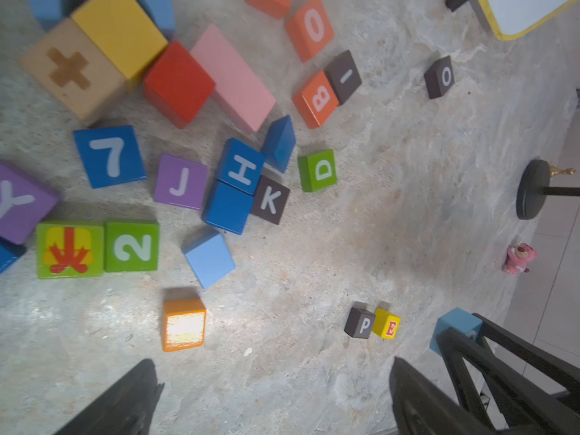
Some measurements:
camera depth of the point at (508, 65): 40.0 centimeters
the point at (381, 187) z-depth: 28.5 centimeters
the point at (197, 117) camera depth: 16.8 centimeters
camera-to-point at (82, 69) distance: 11.1 centimeters
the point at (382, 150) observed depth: 27.6 centimeters
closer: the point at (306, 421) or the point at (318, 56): The point at (318, 56)
